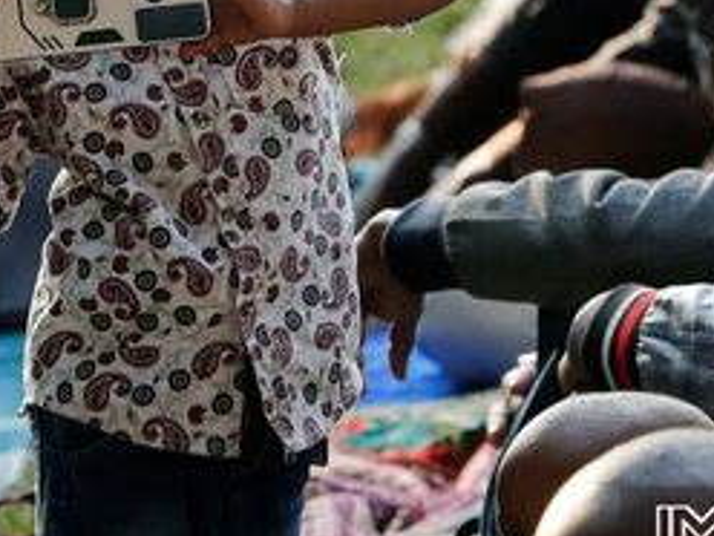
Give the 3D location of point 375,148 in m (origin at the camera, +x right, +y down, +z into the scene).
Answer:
(0.05, -0.30, 17.99)

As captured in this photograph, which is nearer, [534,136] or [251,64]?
[251,64]

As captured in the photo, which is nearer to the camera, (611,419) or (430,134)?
(611,419)

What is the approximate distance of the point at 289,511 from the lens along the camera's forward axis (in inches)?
331

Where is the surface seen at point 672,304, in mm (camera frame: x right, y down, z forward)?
(367, 42, 8443)

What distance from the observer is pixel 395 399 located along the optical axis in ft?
45.9

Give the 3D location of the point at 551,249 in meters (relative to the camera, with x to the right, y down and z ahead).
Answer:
(0.25, -0.02, 9.49)

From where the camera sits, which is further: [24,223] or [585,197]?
[24,223]

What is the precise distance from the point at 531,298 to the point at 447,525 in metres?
2.05

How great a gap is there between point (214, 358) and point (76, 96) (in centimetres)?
34

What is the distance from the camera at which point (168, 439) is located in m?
8.14

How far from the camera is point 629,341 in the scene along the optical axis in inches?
333

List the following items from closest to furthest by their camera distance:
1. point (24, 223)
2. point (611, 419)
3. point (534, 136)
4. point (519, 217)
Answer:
point (611, 419)
point (519, 217)
point (534, 136)
point (24, 223)

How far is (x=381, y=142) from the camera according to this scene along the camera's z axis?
18.0m

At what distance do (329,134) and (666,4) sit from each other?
4.69 metres

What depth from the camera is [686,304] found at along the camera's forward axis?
8.42 m

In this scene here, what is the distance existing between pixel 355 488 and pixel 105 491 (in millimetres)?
4069

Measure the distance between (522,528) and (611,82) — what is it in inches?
214

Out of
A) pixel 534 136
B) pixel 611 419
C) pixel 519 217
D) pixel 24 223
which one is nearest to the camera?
pixel 611 419

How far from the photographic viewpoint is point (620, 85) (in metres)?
12.9

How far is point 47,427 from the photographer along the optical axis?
831 cm

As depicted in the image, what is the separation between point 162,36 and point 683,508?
7.38 feet

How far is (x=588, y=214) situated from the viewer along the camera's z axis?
31.4 feet
